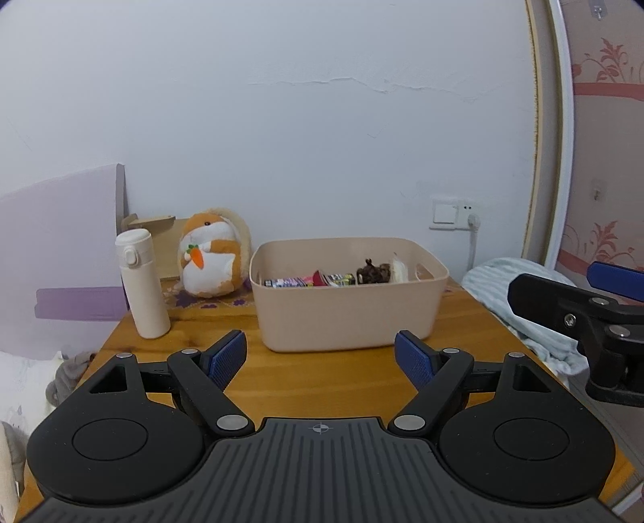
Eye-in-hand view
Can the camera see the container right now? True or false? true
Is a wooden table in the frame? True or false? true
